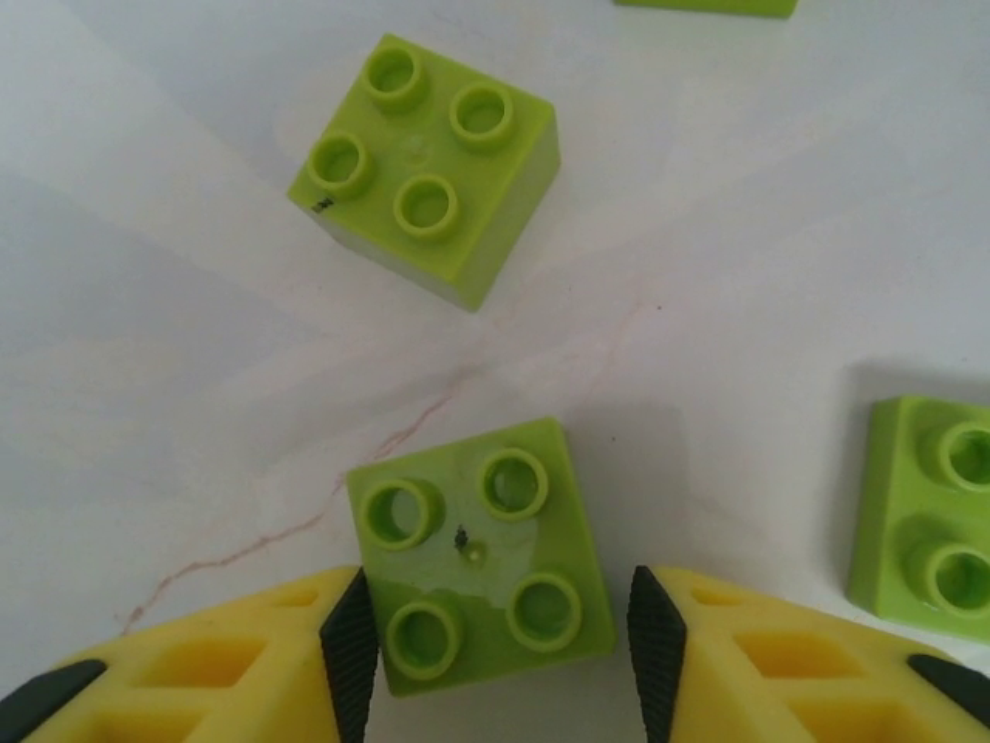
- 2 centimetres wide hole, the lime green block located at (x=483, y=571) pass or not
- No.
- Distance of the lime green block located at (x=483, y=571) from the lens? Answer in a sentence.
- The picture puts the lime green block located at (x=483, y=571) at a depth of 8.4 centimetres.
- What's the depth to the green brick located at (x=919, y=573)? Answer in a sentence.
- In camera coordinates, the green brick located at (x=919, y=573) has a depth of 8.0 centimetres.
